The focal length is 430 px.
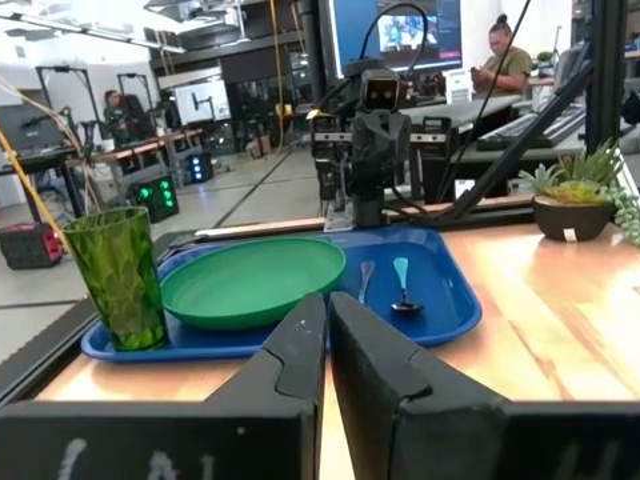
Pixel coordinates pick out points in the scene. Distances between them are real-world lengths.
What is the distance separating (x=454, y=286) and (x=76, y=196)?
484.3 cm

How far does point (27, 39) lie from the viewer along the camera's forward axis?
16.353 ft

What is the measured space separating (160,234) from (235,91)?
7.881ft

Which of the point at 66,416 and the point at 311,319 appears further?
the point at 311,319

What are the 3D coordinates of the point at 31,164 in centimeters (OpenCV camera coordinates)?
(-280.1, -73.3, 397.0)

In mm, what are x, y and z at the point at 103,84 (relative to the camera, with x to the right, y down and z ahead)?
(-2827, -2028, 5422)

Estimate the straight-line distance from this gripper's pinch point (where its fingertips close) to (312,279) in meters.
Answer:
0.478

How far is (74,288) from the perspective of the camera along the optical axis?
3157 millimetres

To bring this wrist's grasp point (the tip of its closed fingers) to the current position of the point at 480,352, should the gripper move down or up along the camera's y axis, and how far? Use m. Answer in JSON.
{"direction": "down", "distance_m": 0.085}

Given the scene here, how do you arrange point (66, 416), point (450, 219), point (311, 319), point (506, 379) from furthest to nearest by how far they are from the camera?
point (450, 219), point (506, 379), point (311, 319), point (66, 416)

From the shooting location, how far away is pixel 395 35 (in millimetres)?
1229

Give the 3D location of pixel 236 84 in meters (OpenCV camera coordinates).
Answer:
(-1.087, -2.015, 5.546)

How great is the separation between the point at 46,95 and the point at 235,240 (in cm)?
534.5

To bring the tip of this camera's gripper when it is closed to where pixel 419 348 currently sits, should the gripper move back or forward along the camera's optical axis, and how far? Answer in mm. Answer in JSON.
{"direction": "back", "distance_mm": 33}

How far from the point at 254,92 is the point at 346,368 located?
588.1 cm

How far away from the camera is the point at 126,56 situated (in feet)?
17.965

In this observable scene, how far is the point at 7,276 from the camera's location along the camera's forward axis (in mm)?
3620

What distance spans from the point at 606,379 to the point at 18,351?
2.811 meters

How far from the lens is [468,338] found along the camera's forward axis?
43.8cm

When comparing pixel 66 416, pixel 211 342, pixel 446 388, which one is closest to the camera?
pixel 66 416

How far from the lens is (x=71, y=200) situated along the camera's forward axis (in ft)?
14.580

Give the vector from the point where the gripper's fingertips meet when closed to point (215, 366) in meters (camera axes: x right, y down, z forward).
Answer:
(-0.111, 0.111, 0.333)

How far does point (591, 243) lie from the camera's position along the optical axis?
619mm

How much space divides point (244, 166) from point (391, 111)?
5.594 metres

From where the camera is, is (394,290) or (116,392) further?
(394,290)

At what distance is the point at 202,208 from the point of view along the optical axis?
4.696m
